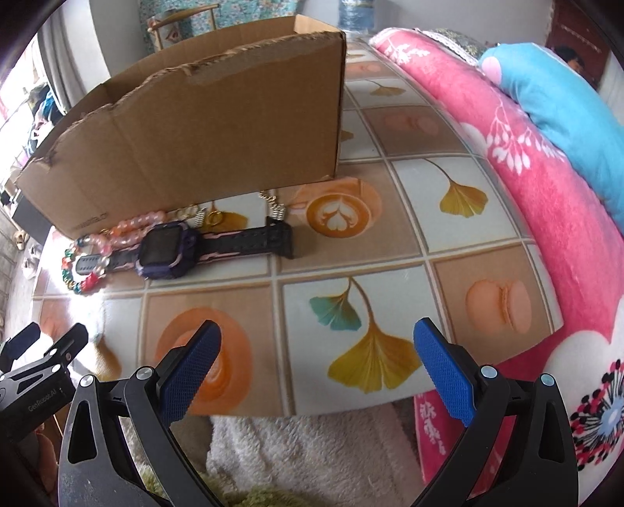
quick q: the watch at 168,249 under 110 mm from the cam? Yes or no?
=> No
